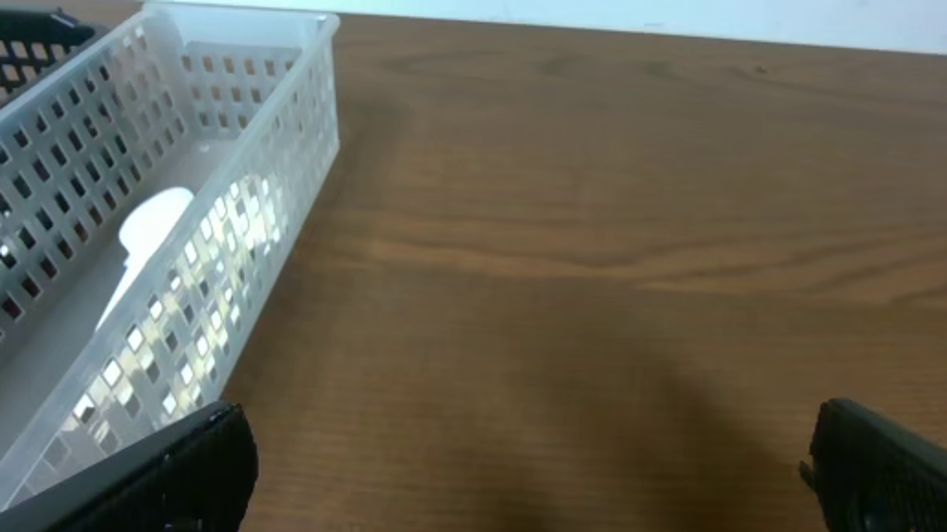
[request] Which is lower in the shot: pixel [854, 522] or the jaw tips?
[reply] Pixel [854, 522]
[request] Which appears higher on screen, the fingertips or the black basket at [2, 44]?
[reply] The black basket at [2, 44]
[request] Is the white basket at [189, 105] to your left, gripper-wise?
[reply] Yes
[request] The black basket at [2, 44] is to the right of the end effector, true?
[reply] No
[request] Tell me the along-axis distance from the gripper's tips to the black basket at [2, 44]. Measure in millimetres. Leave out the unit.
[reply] 299
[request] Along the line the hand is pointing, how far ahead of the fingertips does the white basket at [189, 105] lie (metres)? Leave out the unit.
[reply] 0.320
